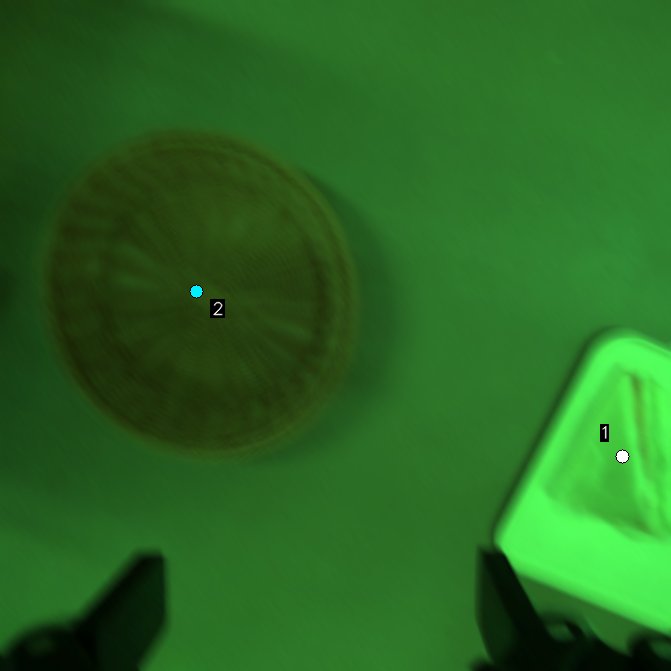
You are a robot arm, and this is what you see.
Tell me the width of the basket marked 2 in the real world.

It measures about 29.1 centimeters.

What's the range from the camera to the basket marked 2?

The camera is 51.5 centimeters from the basket marked 2.

